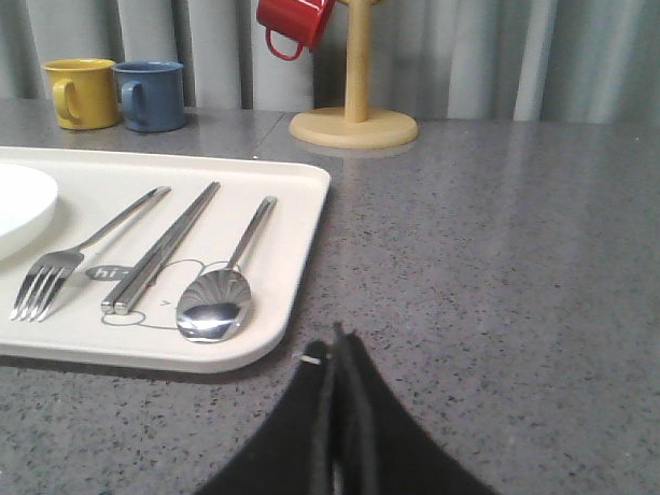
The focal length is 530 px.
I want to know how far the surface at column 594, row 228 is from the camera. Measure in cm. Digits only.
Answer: 38.7
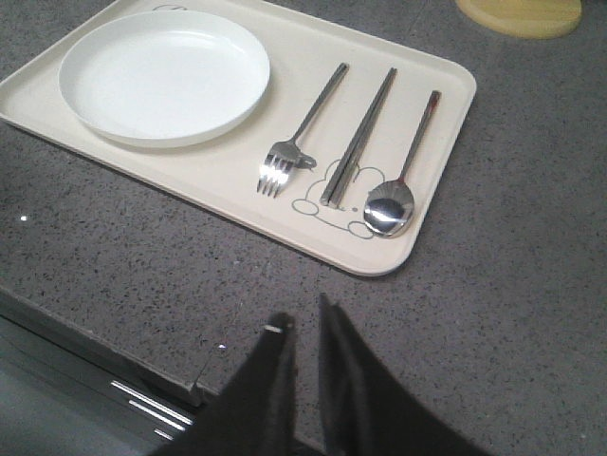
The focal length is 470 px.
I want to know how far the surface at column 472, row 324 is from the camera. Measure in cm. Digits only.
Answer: 31.3
